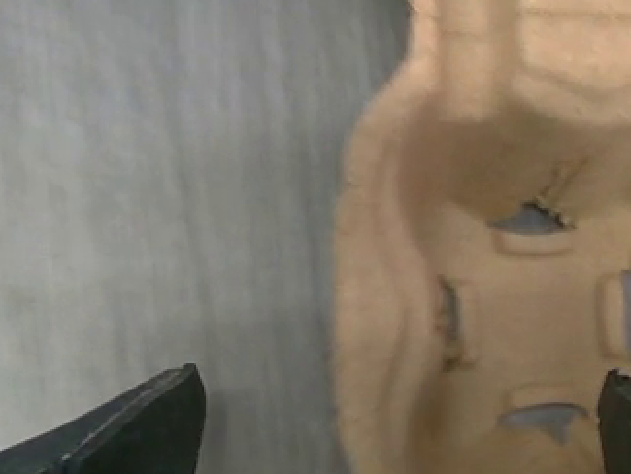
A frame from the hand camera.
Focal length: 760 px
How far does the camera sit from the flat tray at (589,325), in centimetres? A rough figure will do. Its depth is about 17 centimetres.
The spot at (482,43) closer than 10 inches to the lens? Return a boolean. True
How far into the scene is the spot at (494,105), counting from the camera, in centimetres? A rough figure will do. Maybe 13 centimetres.
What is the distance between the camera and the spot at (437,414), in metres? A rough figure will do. The camera is 0.16 metres from the spot at (437,414).
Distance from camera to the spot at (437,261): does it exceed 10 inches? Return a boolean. False
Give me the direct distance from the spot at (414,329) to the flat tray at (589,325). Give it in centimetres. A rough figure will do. ~7 centimetres
